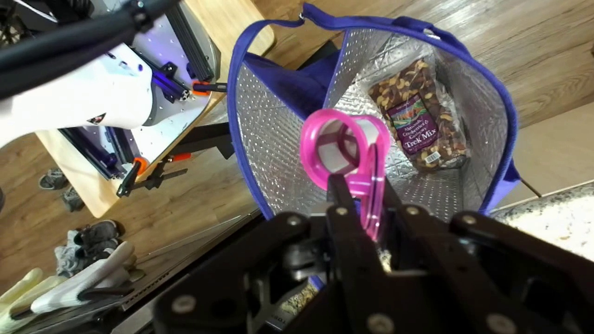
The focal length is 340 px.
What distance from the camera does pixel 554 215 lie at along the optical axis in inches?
17.39

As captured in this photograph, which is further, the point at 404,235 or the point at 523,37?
the point at 523,37

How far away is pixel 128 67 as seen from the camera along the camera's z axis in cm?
69.9

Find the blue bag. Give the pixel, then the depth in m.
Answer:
(506,109), 0.303 m

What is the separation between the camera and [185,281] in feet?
0.30

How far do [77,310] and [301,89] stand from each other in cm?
79.3

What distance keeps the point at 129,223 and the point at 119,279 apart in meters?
1.05

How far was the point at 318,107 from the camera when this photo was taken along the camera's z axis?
437mm

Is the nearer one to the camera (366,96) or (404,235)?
(404,235)

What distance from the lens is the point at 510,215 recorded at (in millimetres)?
465

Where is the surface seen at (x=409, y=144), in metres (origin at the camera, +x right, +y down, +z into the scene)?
(0.207, -0.044, 0.635)

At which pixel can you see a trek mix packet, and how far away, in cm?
(417, 129), 62.0 cm

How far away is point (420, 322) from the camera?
0.08m

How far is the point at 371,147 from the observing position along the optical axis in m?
0.16

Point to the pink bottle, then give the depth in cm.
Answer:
(308, 150), 17.2 cm

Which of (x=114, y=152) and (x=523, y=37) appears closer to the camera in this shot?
(x=114, y=152)

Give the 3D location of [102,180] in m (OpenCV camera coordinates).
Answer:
(-0.498, 0.032, 0.864)

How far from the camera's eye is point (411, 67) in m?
0.59

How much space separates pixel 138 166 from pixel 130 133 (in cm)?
8.0

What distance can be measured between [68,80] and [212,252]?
63.3 centimetres
